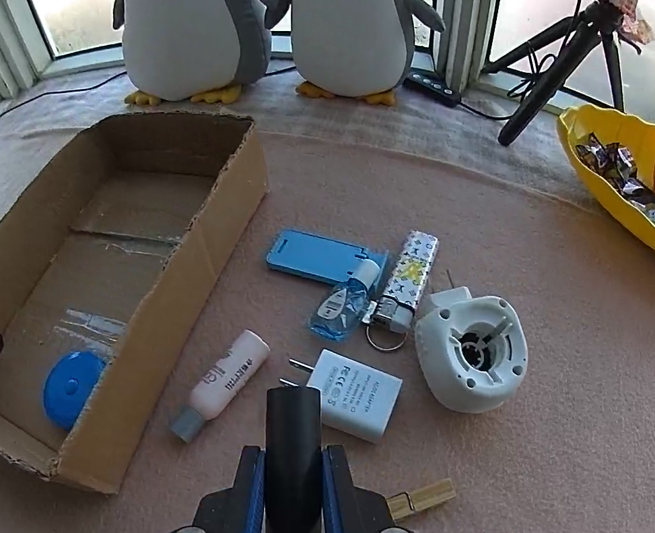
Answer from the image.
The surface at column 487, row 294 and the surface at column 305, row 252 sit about 12.7cm from each other.
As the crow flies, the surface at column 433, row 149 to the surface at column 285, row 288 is 20.2cm.
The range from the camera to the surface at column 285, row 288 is 27.1cm.
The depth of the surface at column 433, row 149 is 36.9cm.
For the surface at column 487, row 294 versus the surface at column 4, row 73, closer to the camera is the surface at column 487, row 294.
